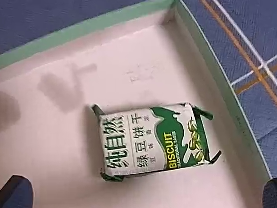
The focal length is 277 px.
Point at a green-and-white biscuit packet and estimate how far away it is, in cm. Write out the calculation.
Location: (151, 142)
Edge pixels: (101, 143), (205, 128)
Apparent size = √((205 − 101)² + (143 − 128)²) = 105 px
Physical size ≈ 6.7 cm
Depth = focal length × physical size / apparent size = 277 × 6.7 / 105 = 17.7 cm
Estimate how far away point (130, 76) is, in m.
0.21
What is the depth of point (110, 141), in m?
0.17
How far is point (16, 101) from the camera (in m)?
0.21
